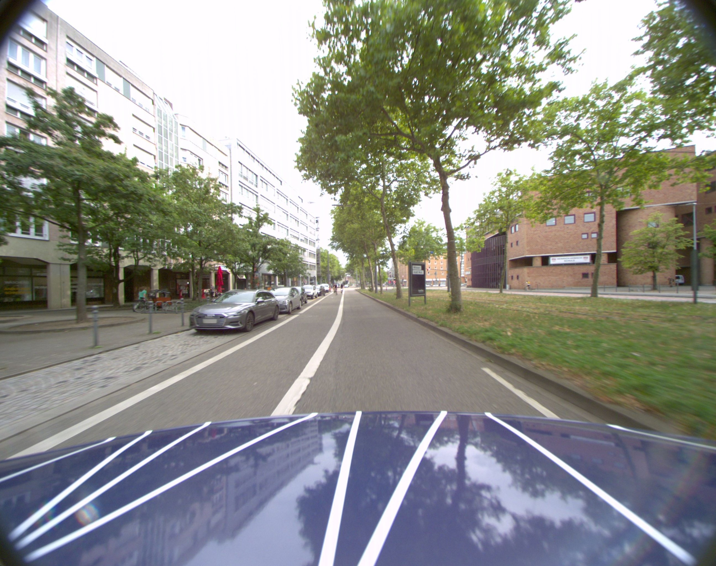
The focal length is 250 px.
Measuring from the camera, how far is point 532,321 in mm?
8751

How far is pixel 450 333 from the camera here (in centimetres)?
711

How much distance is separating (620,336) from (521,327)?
2.03 meters

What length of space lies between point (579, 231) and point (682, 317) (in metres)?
42.1

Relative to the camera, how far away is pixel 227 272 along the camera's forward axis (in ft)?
116

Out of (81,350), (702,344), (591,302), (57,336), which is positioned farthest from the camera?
(591,302)

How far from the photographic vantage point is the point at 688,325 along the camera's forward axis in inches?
308

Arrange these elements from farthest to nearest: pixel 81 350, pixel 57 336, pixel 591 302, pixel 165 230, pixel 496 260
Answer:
pixel 496 260, pixel 165 230, pixel 591 302, pixel 57 336, pixel 81 350

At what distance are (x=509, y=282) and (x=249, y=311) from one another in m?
56.1

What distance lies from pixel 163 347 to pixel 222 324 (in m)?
1.56

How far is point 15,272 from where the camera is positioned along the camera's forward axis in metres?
20.7

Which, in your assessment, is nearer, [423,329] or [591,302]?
[423,329]

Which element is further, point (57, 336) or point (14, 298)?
point (14, 298)

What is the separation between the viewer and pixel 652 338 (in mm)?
6109

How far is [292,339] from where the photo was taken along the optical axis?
797cm

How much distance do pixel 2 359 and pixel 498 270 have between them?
6370cm

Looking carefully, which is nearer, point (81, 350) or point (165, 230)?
point (81, 350)

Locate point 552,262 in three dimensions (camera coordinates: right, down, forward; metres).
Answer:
(33.67, -4.10, 43.96)

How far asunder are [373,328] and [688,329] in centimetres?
923

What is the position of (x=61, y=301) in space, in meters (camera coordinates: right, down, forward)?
(-20.90, 1.08, 17.61)

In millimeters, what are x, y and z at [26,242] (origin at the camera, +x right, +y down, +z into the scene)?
(-21231, -2737, 16011)

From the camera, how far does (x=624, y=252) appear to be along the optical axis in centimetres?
3430

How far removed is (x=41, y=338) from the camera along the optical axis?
8.25m
